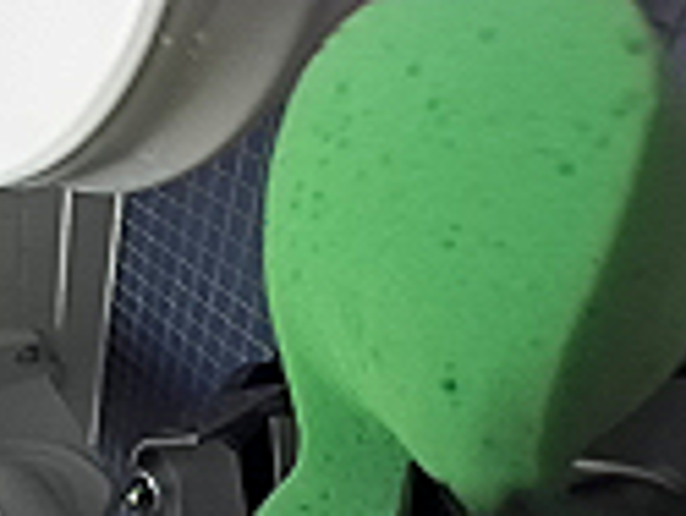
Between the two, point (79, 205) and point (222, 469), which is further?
point (79, 205)

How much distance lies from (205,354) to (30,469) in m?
0.331

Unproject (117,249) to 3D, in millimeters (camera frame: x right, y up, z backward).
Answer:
(-499, 18, -1098)

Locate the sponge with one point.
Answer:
(474, 249)

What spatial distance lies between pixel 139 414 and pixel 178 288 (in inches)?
15.22

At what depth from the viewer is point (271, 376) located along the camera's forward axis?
0.753 metres

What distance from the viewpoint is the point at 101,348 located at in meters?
1.207

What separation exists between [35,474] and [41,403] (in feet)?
0.824

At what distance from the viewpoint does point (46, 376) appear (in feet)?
3.549

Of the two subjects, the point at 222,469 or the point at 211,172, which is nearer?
the point at 222,469

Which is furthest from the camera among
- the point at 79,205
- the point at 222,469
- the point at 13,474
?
the point at 79,205

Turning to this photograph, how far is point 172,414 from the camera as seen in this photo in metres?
1.076

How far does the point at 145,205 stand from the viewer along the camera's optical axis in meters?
1.007

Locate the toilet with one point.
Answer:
(41,79)

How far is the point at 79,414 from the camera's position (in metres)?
1.254

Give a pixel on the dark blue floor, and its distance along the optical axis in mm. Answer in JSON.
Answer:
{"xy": [183, 277], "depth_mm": 973}

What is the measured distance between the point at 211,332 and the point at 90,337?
40.9 cm

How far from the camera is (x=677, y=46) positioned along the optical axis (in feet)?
1.471

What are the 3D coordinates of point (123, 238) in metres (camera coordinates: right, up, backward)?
(-0.478, 0.042, -1.078)

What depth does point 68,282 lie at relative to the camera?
106.6 centimetres
